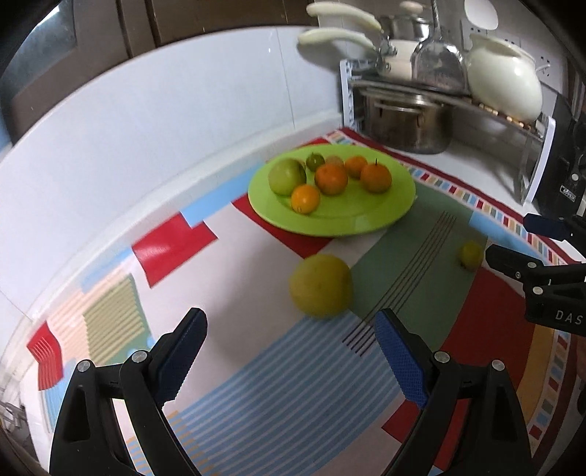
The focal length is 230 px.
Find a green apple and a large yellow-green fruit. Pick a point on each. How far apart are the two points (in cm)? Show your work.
Green apple: pixel (288, 174), depth ~ 26.0 cm
Large yellow-green fruit: pixel (320, 285), depth ~ 15.1 cm
Gap across the image ~ 11.6 cm
Depth gap = 26.0 - 15.1 = 10.9 cm
Straight-line distance = sqrt(gap across the image**2 + depth gap**2) = sqrt(11.6**2 + 10.9**2) = 15.9 cm
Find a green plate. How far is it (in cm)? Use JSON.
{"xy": [355, 212], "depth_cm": 25.0}
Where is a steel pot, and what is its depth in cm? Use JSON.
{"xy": [410, 123], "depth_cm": 30.6}
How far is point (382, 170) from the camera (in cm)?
24.9
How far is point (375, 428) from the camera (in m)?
0.110
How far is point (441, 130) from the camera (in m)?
0.303
